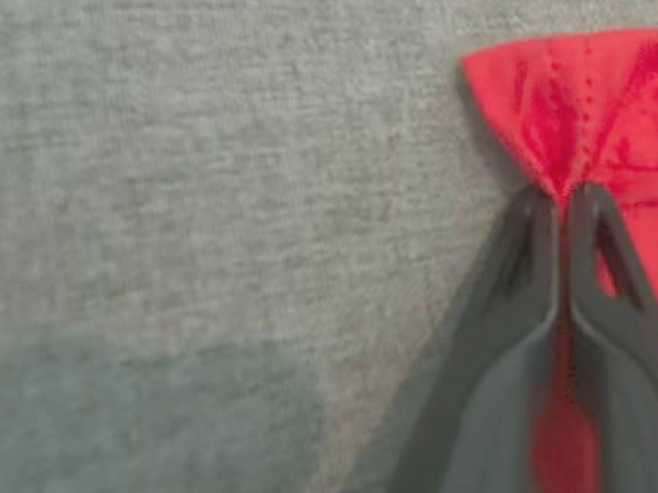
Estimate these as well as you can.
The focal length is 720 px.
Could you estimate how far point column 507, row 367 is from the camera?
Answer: 0.072 m
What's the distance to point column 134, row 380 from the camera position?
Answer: 0.084 m
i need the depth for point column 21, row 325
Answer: 0.084 m
